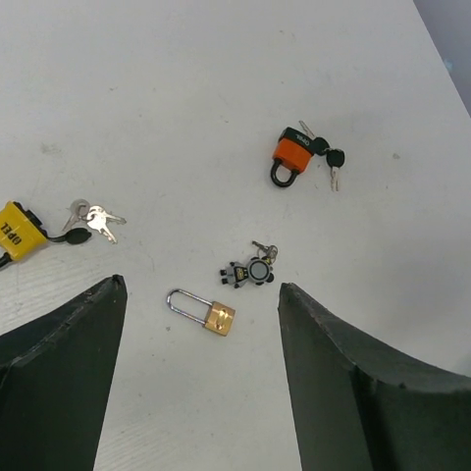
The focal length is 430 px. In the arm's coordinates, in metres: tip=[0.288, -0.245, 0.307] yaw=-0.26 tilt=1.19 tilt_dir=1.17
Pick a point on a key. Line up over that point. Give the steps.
Key: at (96, 218)
Going straight down, the gripper lands at: (109, 336)
Error right in the image ≈ -0.023 m
Error up in the image ≈ 0.117 m
Image right, in the arm's axes = (cos(yaw), sin(yaw)) = (cos(-0.26), sin(-0.26)) = (0.966, -0.257)
Image up, in the arm's axes = (-sin(yaw), cos(yaw)) = (0.257, 0.966)
Move = error right × image right + error up × image up = -0.023 × (0.966, -0.257) + 0.117 × (0.257, 0.966) = (0.008, 0.119) m
New position = tip + move = (0.288, -0.245) + (0.008, 0.119) = (0.296, -0.126) m
Distance to move = √(0.008² + 0.119²) = 0.119 m
Lined up before moving (within 0.02 m)? 0.119 ≥ 0.02, so no
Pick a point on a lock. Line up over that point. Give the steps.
Lock: at (218, 321)
Going straight down, the gripper lands at: (109, 336)
Error right in the image ≈ 0.109 m
Error up in the image ≈ 0.018 m
Image right, in the arm's axes = (cos(yaw), sin(yaw)) = (cos(-0.26), sin(-0.26)) = (0.966, -0.257)
Image up, in the arm's axes = (-sin(yaw), cos(yaw)) = (0.257, 0.966)
Move = error right × image right + error up × image up = 0.109 × (0.966, -0.257) + 0.018 × (0.257, 0.966) = (0.110, -0.011) m
New position = tip + move = (0.288, -0.245) + (0.110, -0.011) = (0.398, -0.256) m
Distance to move = √(0.110² + (-0.011)²) = 0.111 m
Lined up before moving (within 0.02 m)? 0.111 ≥ 0.02, so no
